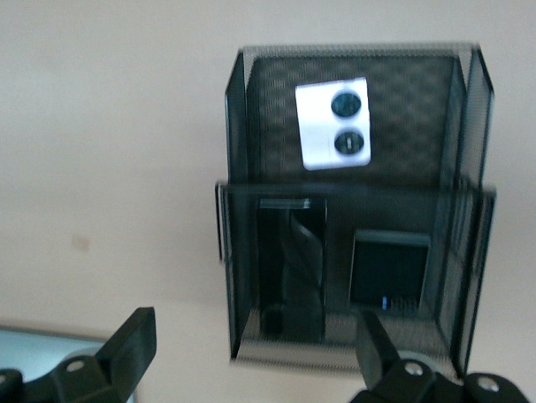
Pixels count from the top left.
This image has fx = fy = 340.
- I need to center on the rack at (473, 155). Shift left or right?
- right
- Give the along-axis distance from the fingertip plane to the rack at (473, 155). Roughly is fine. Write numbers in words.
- eighteen centimetres
